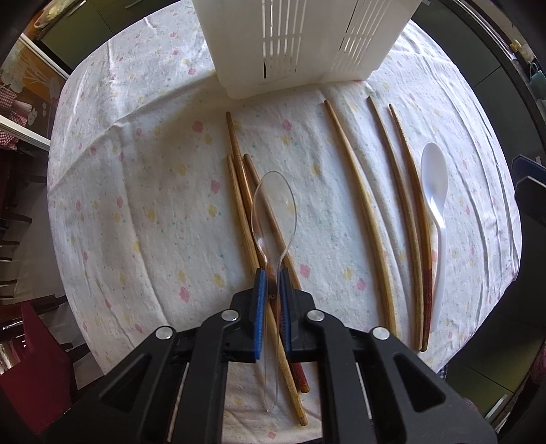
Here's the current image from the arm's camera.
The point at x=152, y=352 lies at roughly 0.050m from the camera.
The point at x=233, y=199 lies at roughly 0.141m from the camera.
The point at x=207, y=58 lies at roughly 0.149m from the camera.
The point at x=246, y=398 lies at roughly 0.131m from the camera.
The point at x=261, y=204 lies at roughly 0.141m from the camera.
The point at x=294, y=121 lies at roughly 0.145m from the camera.
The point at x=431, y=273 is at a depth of 0.134m.
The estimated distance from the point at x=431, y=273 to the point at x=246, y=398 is 0.188m.
